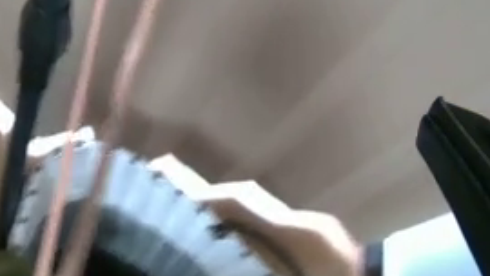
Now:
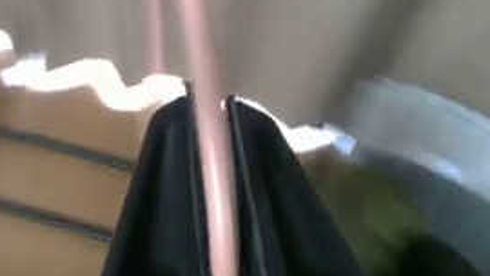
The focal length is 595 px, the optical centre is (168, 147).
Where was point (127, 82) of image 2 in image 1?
out of view
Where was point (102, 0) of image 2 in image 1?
out of view
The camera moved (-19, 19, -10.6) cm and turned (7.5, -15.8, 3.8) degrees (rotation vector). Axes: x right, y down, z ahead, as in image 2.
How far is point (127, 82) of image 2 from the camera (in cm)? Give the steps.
In image 1: out of view, so can't triangulate
Depth ≈ 126.0 cm
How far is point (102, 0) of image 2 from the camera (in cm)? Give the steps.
In image 1: out of view, so can't triangulate
Depth ≈ 105.6 cm
